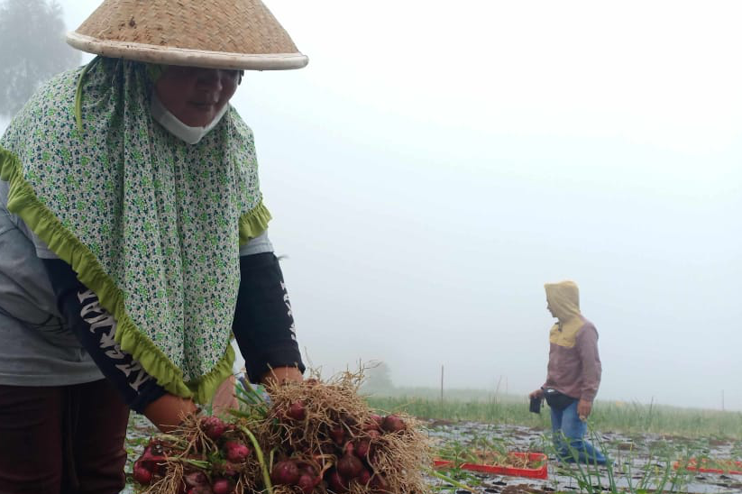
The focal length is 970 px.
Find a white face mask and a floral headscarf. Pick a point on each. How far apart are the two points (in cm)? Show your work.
White face mask: at (178, 123), depth ≈ 226.2 cm
Floral headscarf: at (138, 213), depth ≈ 219.6 cm
Gap across the image ≈ 23.4 cm
Depth gap = 226.2 - 219.6 = 6.6 cm
Total distance = √(gap across the image² + depth gap²) = √(23.4² + 6.6²) = 24.3 cm
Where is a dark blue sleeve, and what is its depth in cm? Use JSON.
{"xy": [100, 336], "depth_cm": 215.8}
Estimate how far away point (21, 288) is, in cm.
233.7
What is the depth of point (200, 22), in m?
2.101
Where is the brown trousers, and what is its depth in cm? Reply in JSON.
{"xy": [41, 474], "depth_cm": 238.8}
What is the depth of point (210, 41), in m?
2.090
